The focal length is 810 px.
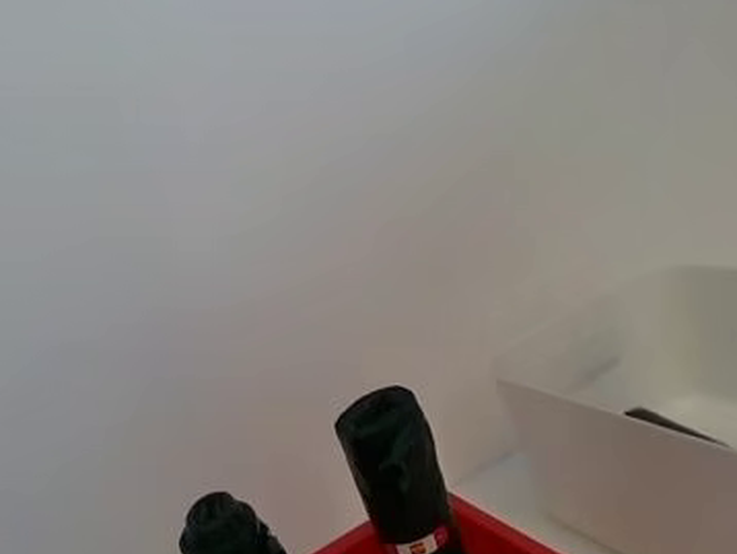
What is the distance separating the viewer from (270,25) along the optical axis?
514 millimetres

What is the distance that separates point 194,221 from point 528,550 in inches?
10.82

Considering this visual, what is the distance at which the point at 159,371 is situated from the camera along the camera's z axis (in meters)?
0.50

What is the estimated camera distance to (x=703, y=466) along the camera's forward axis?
392 mm

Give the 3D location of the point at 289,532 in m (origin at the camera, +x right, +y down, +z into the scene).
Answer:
(-0.056, 0.180, 0.559)

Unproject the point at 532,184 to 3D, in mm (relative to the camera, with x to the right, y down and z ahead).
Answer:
(125, -70, 628)

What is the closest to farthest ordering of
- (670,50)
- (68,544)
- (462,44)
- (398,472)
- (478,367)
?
(398,472) < (68,544) < (462,44) < (478,367) < (670,50)

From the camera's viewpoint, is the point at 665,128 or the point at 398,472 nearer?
the point at 398,472

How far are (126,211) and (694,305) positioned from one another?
1.331 ft

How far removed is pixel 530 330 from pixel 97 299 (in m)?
0.33

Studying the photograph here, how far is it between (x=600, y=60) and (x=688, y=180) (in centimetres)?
14.3

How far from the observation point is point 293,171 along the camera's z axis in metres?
0.53

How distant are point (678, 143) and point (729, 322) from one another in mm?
188

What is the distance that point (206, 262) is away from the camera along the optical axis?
510 mm

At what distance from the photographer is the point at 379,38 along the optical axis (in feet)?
1.81

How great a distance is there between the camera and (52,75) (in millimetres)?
456

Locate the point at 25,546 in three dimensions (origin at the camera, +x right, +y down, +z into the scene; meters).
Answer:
(-0.204, 0.161, 0.471)

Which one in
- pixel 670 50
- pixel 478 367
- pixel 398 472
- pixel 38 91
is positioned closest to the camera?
pixel 398 472

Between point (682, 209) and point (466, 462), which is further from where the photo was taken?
point (682, 209)

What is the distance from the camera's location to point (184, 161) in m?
0.50

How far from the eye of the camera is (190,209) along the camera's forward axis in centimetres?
50.2

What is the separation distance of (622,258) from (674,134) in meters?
0.11

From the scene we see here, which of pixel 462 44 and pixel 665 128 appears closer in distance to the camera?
pixel 462 44
